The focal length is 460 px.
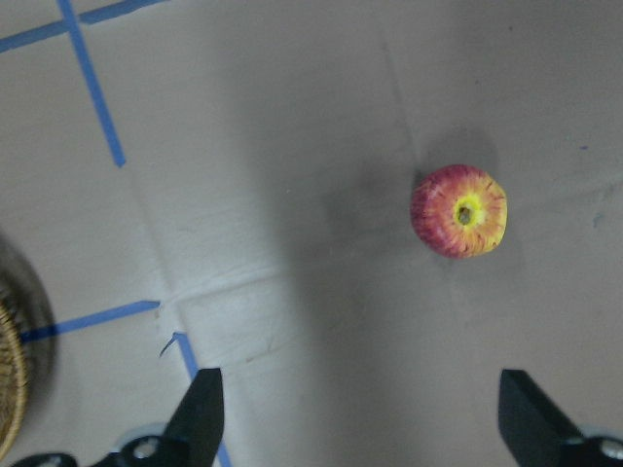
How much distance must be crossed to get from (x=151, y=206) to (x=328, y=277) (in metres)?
0.153

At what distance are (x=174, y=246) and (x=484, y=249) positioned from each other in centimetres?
23.8

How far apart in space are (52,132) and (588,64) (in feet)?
1.366

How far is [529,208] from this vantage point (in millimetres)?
365

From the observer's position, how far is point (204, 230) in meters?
0.367

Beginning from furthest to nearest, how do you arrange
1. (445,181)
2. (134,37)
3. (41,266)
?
(41,266) → (134,37) → (445,181)

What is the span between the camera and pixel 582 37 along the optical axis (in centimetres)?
34.1

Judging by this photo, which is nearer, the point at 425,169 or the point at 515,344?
the point at 425,169

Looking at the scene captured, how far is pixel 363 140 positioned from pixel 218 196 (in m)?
0.123

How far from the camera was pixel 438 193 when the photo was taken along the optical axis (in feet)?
0.982

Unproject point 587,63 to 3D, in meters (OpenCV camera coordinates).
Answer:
(0.204, -0.130, 0.344)

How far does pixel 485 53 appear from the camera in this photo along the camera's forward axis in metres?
0.343

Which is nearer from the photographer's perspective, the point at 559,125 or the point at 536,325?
the point at 559,125

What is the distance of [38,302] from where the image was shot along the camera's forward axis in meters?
0.377

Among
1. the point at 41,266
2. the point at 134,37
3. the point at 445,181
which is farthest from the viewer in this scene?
the point at 41,266

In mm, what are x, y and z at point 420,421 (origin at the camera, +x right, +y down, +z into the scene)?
(88, 165, 398)

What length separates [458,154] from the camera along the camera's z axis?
0.357 m

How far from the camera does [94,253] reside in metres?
0.369

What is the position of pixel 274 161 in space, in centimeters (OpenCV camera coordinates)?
(-3.5, -5.6, 35.7)

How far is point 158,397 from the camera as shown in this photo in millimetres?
392

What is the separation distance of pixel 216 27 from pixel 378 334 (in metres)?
0.273

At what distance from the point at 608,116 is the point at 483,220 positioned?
15.1 cm
